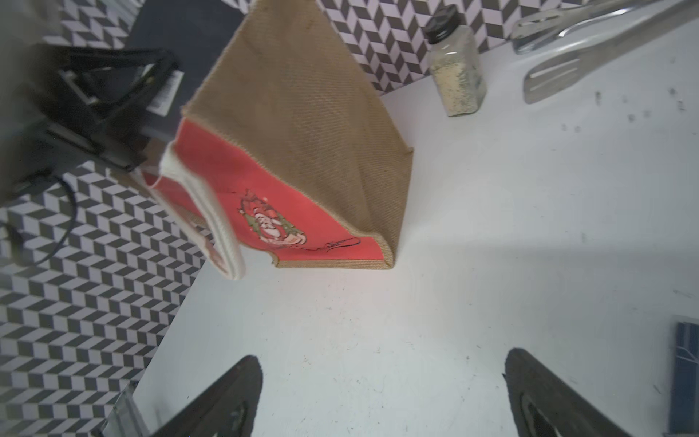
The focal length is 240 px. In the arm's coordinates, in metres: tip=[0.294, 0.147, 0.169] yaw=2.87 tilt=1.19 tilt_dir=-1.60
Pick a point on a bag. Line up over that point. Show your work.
Bag: pixel (287, 160)
Spot straight below the gripper: (458, 398)
Offset right in the image ~ -0.060 m
Offset up in the image ~ 0.139 m
Image right, in the arm's axes = (cos(yaw), sin(yaw)) = (cos(2.87), sin(2.87)) = (-0.963, 0.268)
Image up, in the arm's axes = (-sin(yaw), cos(yaw)) = (-0.268, -0.963)
Move = offset right * image right + offset up * image up = -0.060 * (-0.963, 0.268) + 0.139 * (-0.268, -0.963) = (0.021, -0.150) m
Goal = tip + move = (0.294, 0.147) + (0.021, -0.150) = (0.315, -0.003) m
Length of the move = sqrt(0.021**2 + (-0.150)**2) = 0.151 m
Lined up already (within 0.02 m)? 0.151 >= 0.02, so no
